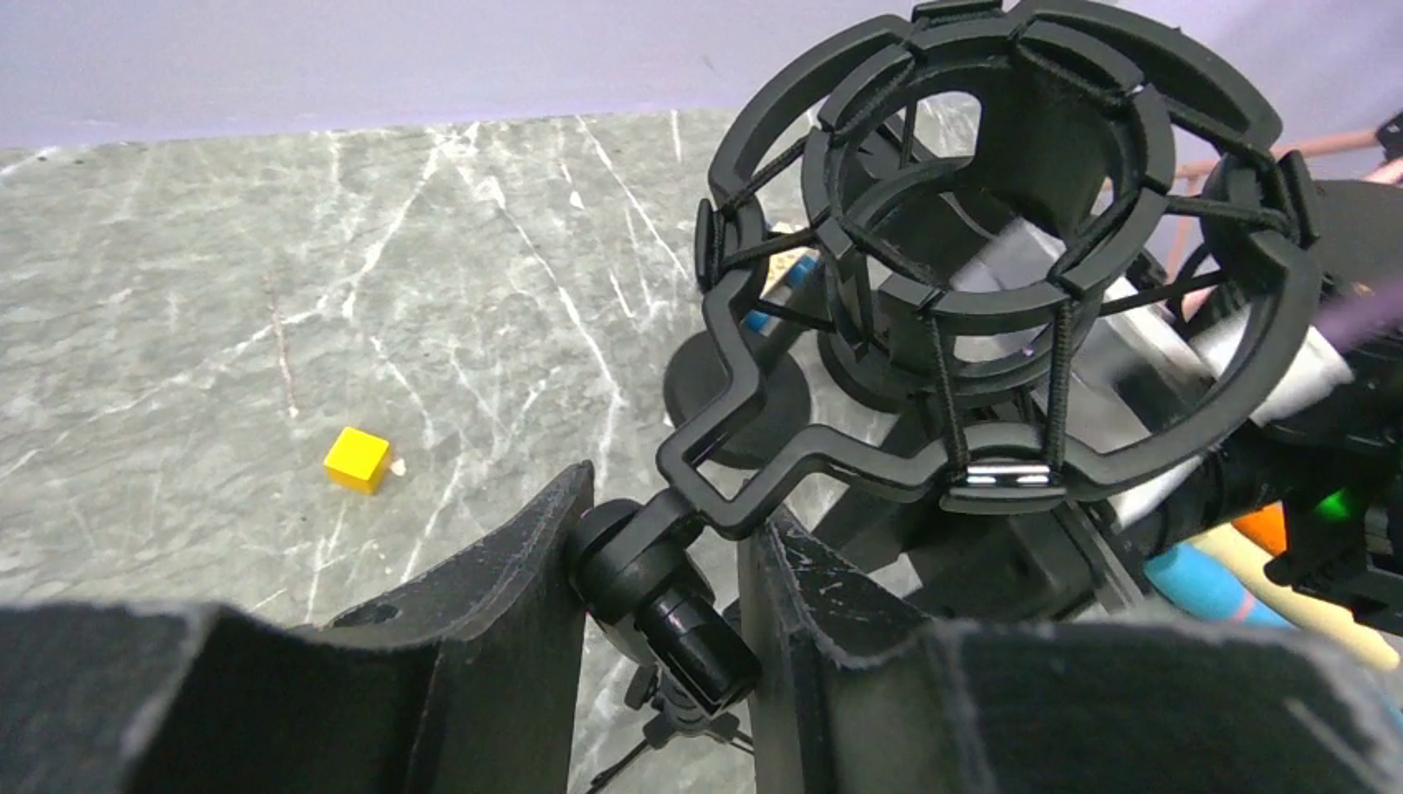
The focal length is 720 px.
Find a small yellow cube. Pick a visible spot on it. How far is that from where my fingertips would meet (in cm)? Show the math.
Where the fingertips would meet: at (670, 485), depth ≈ 14.9 cm
Small yellow cube: at (358, 459), depth ≈ 39.2 cm
Forward = object depth - fingertip depth = 39.2 - 14.9 = 24.3 cm
Right of the fingertips ≈ -18.2 cm
Down from the fingertips ≈ 1.4 cm
Total distance = √(forward² + right² + down²) = √(24.3² + (-18.2)² + 1.4²) = 30.4 cm
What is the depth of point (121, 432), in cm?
38.4
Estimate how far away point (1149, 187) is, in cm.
10.5
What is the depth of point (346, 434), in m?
0.396
